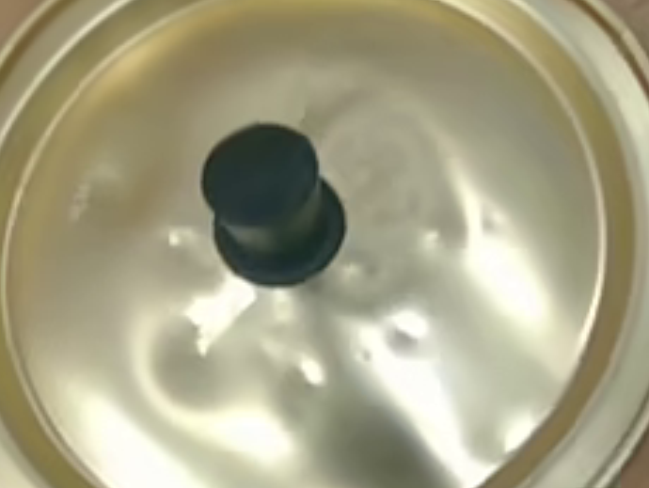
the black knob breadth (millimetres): 23
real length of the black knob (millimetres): 33
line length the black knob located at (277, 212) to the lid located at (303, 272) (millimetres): 21
